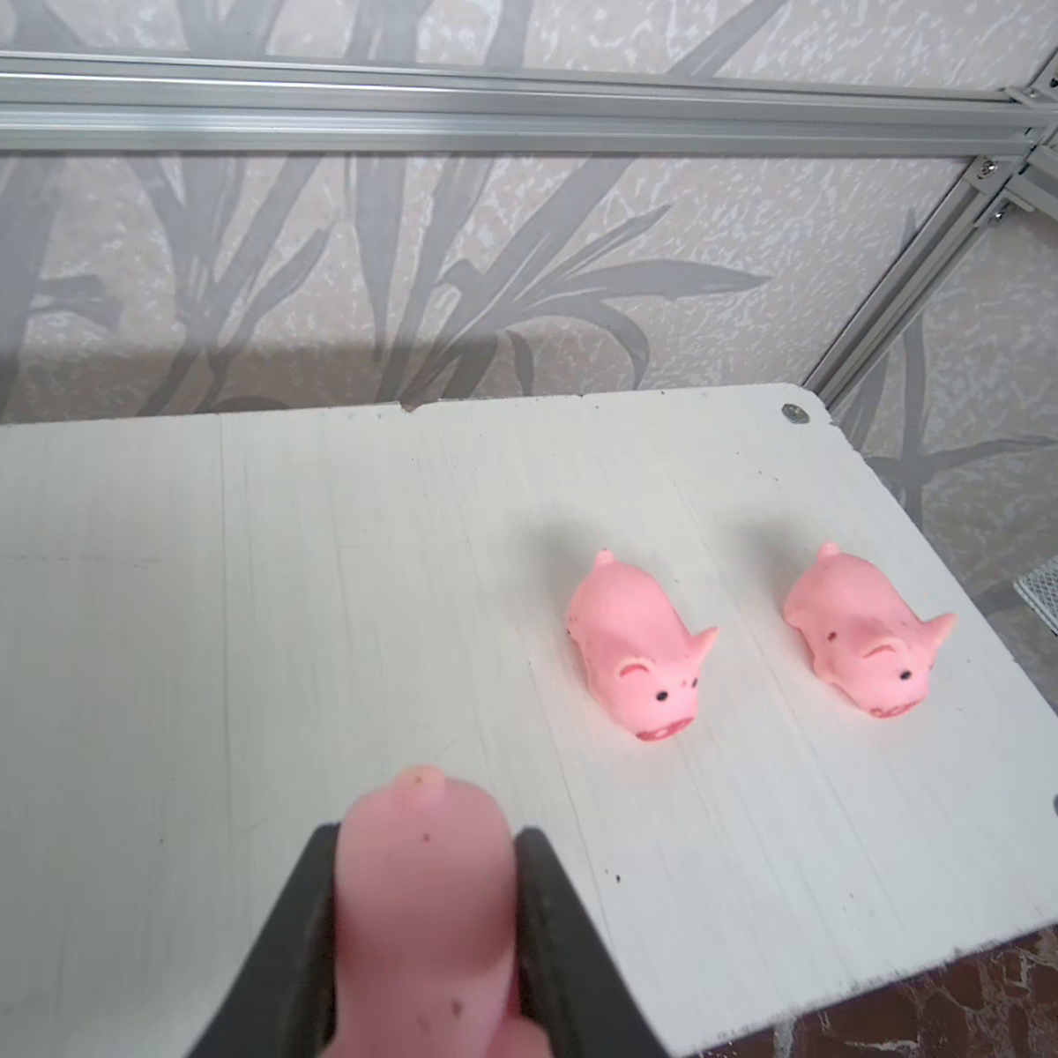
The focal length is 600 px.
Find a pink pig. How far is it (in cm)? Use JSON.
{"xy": [870, 641], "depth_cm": 17.6}
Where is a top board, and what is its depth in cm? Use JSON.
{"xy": [6, 685], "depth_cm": 15.8}
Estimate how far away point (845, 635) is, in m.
0.181
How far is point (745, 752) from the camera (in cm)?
17.7
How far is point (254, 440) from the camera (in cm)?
21.6
